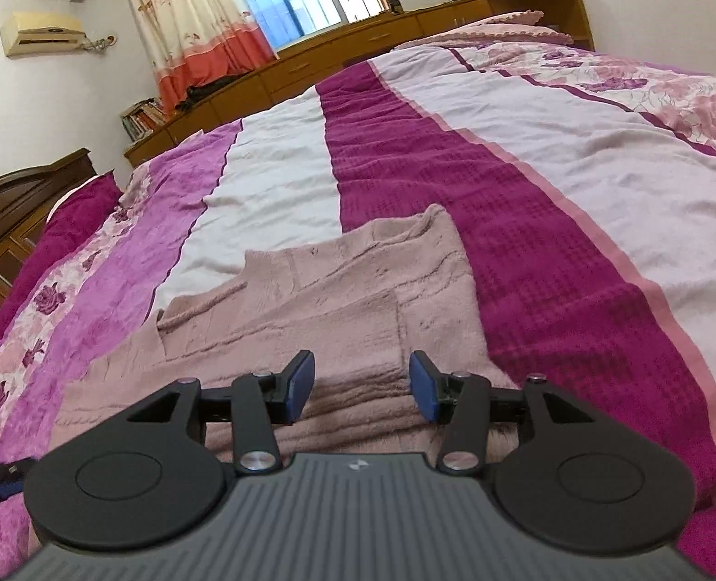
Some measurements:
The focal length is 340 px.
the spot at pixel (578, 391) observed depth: 13.5 cm
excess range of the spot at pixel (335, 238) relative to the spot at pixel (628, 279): 15.1 cm
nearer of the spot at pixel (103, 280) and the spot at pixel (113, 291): the spot at pixel (113, 291)
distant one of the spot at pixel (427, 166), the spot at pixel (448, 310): the spot at pixel (427, 166)
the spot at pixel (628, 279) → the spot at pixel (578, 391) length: 8.1 cm
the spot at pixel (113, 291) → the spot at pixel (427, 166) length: 58.2 cm
